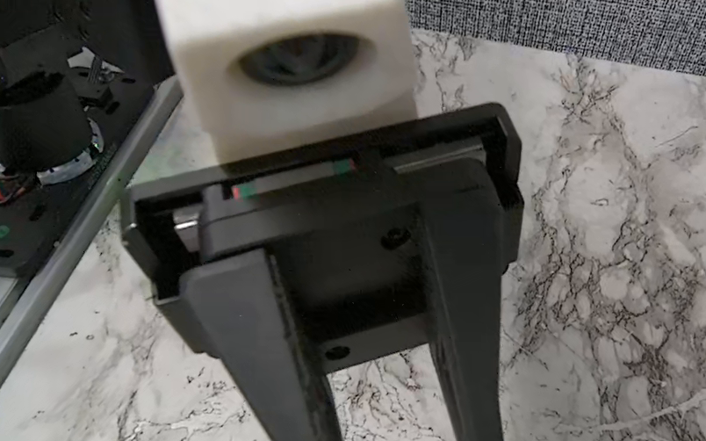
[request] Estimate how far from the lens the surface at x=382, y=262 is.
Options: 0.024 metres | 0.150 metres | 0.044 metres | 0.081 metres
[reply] 0.150 metres
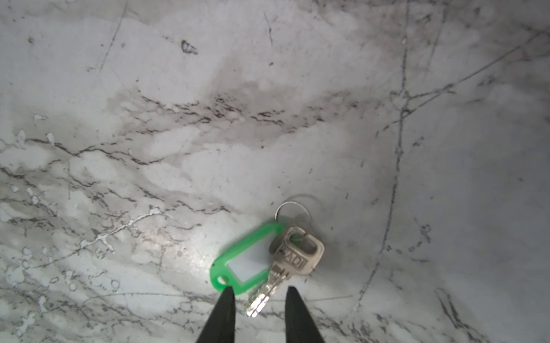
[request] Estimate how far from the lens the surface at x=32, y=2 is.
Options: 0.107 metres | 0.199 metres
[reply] 0.107 metres
